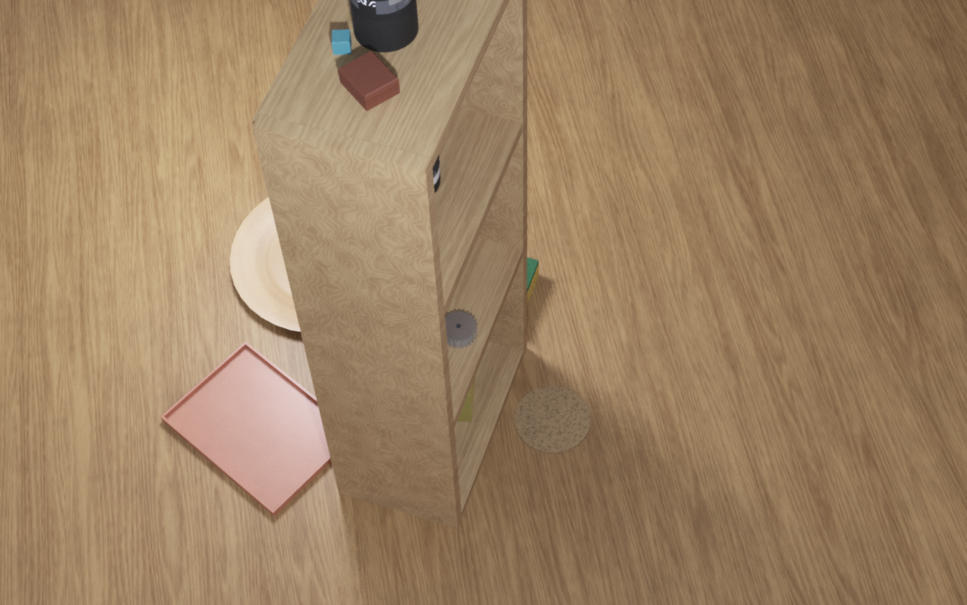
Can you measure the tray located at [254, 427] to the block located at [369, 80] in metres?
approximately 0.77 m
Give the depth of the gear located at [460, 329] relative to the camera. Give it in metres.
approximately 1.71 m
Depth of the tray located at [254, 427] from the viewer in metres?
approximately 1.94 m
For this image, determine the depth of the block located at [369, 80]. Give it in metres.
approximately 1.29 m
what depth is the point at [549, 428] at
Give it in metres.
approximately 1.93 m
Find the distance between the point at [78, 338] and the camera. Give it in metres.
approximately 2.03 m
